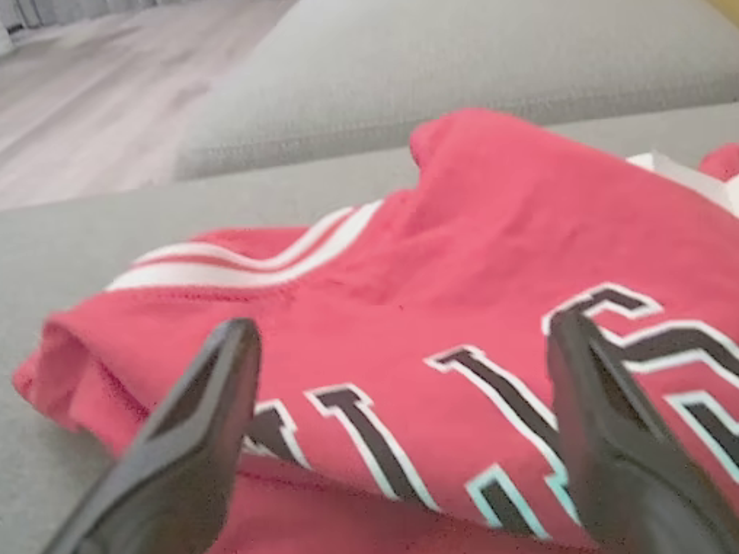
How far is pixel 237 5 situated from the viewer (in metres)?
3.280

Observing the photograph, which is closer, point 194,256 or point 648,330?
point 648,330

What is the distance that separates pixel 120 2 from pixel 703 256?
4.055 metres

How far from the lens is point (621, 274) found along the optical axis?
179 millimetres

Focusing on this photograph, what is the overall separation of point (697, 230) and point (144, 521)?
152mm

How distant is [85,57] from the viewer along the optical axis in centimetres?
290.0

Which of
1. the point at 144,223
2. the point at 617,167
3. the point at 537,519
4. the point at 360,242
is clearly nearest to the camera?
the point at 537,519

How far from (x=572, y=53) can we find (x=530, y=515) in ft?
1.827

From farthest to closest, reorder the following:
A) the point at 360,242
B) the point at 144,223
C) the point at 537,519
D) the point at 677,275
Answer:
1. the point at 144,223
2. the point at 360,242
3. the point at 677,275
4. the point at 537,519

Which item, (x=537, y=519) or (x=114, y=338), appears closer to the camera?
(x=537, y=519)

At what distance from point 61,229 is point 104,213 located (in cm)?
2.6

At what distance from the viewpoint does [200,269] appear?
0.211 m

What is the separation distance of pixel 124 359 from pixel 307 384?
0.046m

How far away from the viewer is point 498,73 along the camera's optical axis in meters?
0.619

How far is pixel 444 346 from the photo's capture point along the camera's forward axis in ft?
0.604

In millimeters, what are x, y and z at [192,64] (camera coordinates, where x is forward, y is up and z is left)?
(2432, 713, 592)

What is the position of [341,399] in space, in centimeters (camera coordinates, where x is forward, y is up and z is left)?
(16.5, -2.8, 0.6)

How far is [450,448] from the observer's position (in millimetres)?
151

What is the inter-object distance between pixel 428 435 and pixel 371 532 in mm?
29

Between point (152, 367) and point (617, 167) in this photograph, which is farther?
point (617, 167)

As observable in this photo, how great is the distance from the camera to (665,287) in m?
0.171

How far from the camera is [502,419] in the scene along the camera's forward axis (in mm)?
157

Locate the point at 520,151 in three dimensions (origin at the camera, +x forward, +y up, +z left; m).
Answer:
(0.219, 0.038, -0.046)
